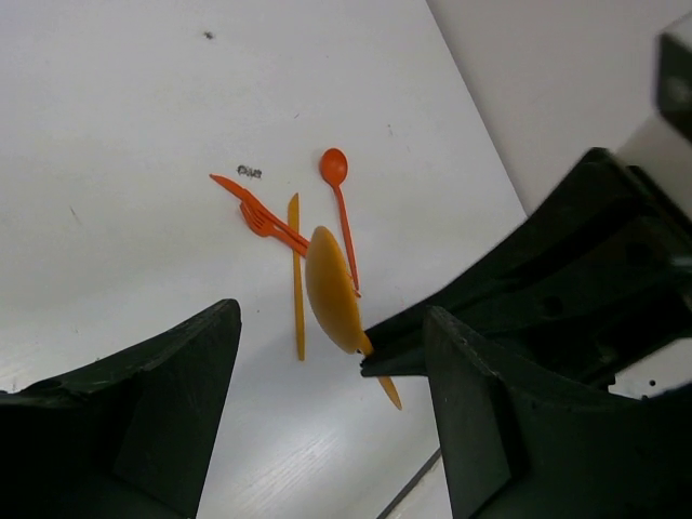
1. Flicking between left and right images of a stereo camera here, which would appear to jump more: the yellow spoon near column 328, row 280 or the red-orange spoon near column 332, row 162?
the yellow spoon
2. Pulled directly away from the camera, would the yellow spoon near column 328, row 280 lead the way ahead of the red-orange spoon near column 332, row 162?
no
